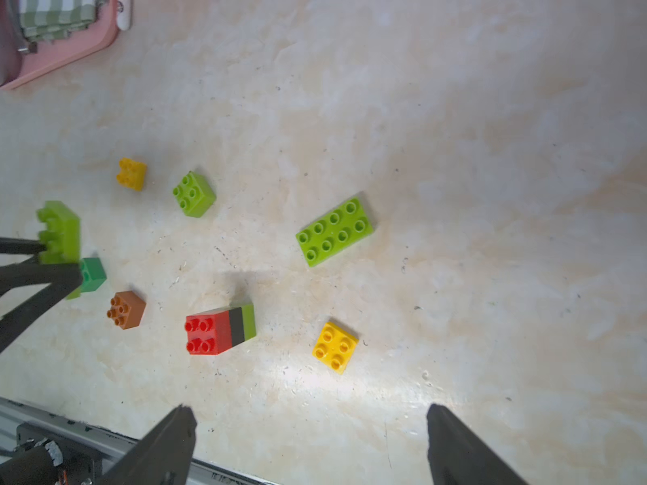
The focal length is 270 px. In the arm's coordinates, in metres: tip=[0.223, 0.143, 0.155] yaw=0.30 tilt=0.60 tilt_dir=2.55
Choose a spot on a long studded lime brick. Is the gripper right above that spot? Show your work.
Long studded lime brick: pixel (342, 226)
Going straight down, the gripper lands at: (381, 320)
Gap right in the image ≈ -0.031 m
Gap up in the image ≈ 0.073 m
Image right, in the arm's axes = (cos(yaw), sin(yaw)) = (cos(0.30), sin(0.30)) = (0.955, 0.296)
Image up, in the arm's axes = (-sin(yaw), cos(yaw)) = (-0.296, 0.955)
Move = gap right · image right + gap up · image up = -0.031 · (0.955, 0.296) + 0.073 · (-0.296, 0.955) = (-0.051, 0.061) m
Goal = tip + move = (0.223, 0.143) + (-0.051, 0.061) = (0.172, 0.204) m
Distance to move = √((-0.051)² + 0.061²) = 0.080 m
Lined up (within 0.02 m)? 0.080 ≥ 0.02, so no
